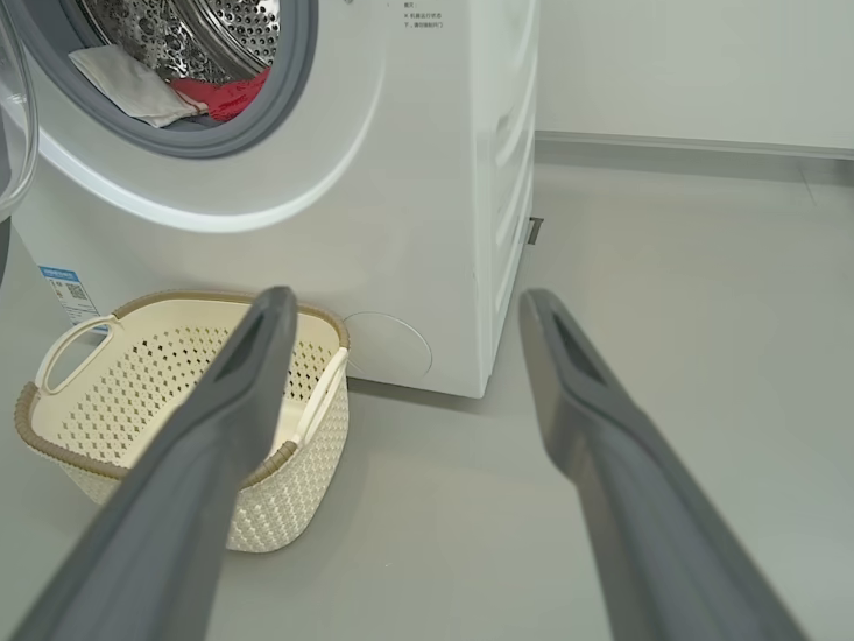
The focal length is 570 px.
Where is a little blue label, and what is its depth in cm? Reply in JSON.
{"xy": [65, 288], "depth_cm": 72.6}
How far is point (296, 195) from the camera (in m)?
0.540
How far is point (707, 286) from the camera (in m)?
0.742
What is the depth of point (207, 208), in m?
0.587
